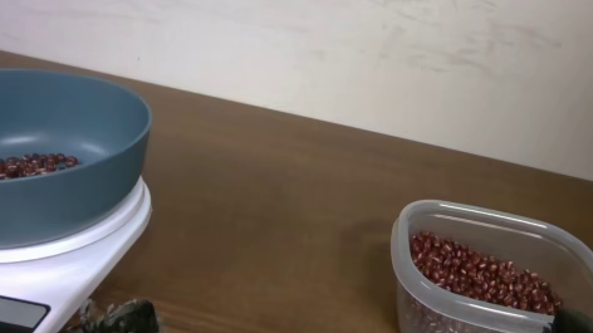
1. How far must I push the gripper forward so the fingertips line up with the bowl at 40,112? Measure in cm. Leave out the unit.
25.2
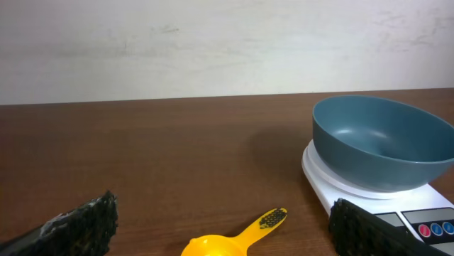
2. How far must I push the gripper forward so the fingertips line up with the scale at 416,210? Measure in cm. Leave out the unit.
13.3
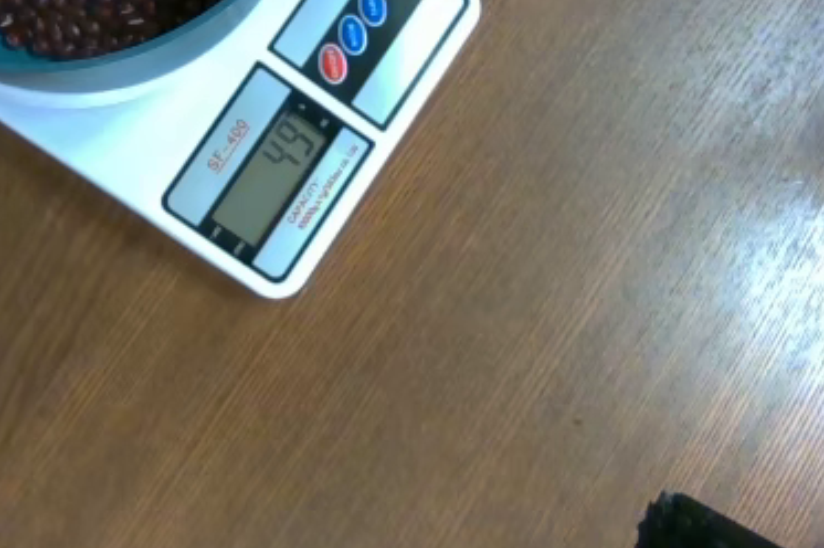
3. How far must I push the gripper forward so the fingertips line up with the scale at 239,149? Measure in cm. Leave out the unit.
19.8
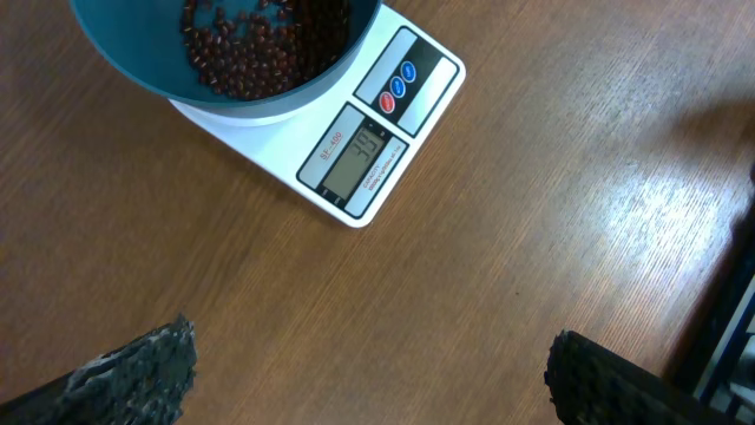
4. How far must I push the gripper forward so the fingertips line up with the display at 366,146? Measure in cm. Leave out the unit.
20.2
